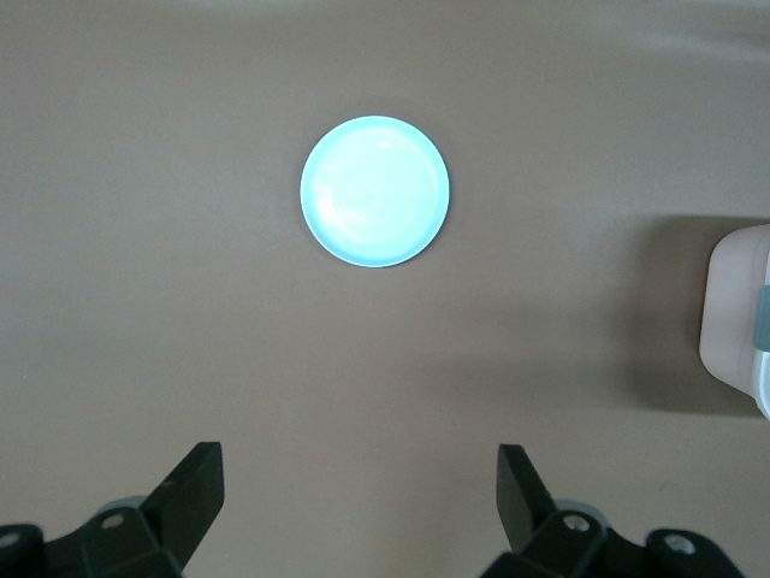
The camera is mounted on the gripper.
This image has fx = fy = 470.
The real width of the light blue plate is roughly 18.3 centimeters.
